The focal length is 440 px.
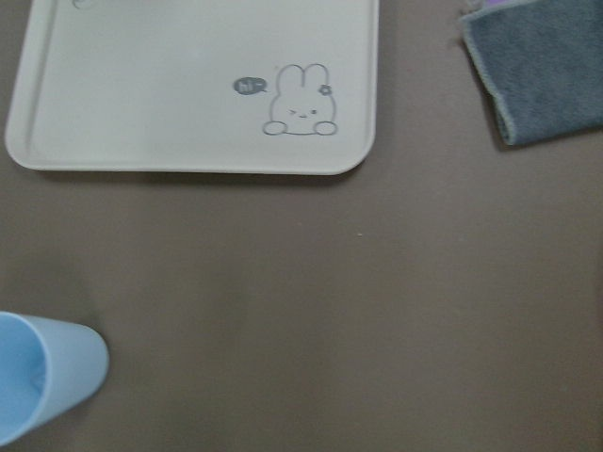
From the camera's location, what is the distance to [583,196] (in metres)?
0.323

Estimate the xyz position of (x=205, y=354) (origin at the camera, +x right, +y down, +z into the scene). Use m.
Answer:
(-0.072, 0.097, 0.325)

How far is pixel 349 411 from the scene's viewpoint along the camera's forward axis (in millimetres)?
308

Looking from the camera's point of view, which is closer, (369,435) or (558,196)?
(369,435)

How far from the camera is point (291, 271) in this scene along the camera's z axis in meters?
0.331

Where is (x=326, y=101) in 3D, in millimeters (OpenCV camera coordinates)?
(19, -100, 354)

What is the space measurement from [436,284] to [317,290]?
0.088 meters

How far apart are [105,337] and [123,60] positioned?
235 millimetres

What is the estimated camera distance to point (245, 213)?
13.52 inches

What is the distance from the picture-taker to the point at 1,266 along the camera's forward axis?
354 millimetres

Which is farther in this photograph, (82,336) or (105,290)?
(105,290)

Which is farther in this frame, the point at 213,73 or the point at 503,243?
the point at 213,73

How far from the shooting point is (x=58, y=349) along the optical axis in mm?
264

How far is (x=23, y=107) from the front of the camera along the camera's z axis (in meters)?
0.375

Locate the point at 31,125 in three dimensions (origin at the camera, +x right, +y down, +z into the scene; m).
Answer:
(-0.234, -0.086, 0.375)

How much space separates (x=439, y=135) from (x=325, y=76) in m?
0.104

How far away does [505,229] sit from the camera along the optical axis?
0.323m

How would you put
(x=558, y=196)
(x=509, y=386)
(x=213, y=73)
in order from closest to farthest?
(x=509, y=386) < (x=558, y=196) < (x=213, y=73)

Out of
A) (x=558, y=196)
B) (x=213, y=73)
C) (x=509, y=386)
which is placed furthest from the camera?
(x=213, y=73)

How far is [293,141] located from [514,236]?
18.3 cm

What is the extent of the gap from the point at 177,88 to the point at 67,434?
0.284 meters

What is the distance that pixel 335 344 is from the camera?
1.042 feet

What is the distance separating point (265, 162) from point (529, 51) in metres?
0.224
